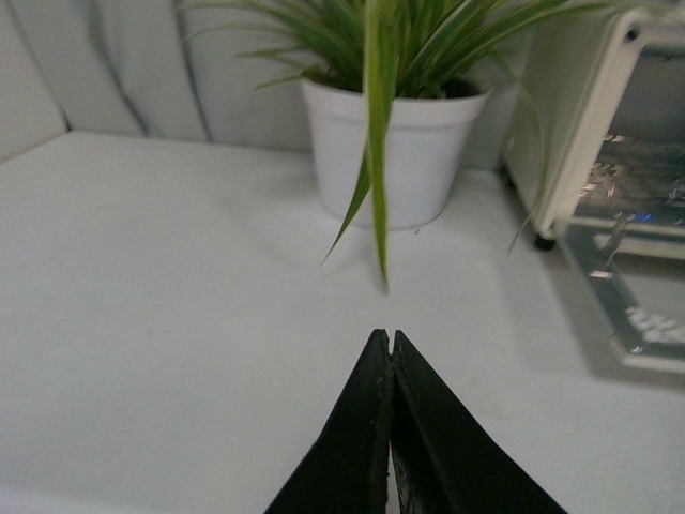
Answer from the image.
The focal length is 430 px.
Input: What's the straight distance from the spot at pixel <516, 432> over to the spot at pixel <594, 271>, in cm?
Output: 13.8
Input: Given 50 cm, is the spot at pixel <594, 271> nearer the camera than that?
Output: Yes
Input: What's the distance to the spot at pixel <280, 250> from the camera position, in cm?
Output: 38.7
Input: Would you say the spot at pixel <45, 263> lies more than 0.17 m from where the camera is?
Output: Yes
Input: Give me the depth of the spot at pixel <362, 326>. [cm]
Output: 31.1
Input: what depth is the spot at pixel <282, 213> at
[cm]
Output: 44.5
